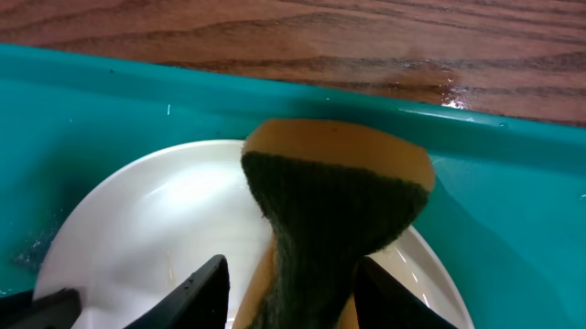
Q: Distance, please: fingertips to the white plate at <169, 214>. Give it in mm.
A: 70
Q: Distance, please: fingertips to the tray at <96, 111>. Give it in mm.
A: 130
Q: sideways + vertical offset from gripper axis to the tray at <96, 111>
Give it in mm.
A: left by 100, up by 33
